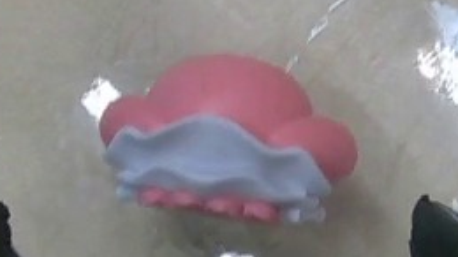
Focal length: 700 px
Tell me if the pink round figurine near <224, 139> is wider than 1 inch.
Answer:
Yes
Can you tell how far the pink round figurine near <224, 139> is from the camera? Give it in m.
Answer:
0.139 metres
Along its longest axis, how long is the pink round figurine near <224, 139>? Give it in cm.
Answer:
5.8 centimetres
